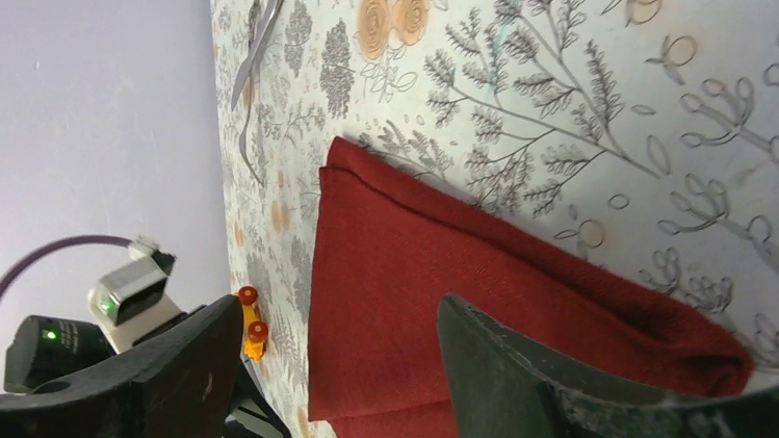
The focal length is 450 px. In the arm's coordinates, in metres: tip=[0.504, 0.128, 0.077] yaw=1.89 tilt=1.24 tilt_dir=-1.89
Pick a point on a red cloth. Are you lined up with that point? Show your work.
Red cloth: at (413, 248)
Where the gripper would land, going straight down: (500, 272)
Offset right in the picture ≈ -0.061 m
Offset up in the picture ≈ -0.006 m, ignoring height (the point only appears above the landing spot because of the viewpoint)
Picture right, in the arm's axes = (cos(yaw), sin(yaw)) = (cos(1.89), sin(1.89)) = (-0.314, 0.949)
Picture up, in the arm's axes = (-sin(yaw), cos(yaw)) = (-0.949, -0.314)
Move = offset right · picture right + offset up · picture up = -0.061 · (-0.314, 0.949) + (-0.006) · (-0.949, -0.314) = (0.025, -0.056) m
Goal = tip + move = (0.504, 0.128) + (0.025, -0.056) = (0.529, 0.072) m
Distance to move = √(0.025² + (-0.056)²) = 0.061 m
Lined up (within 0.02 m)? 0.061 ≥ 0.02, so no
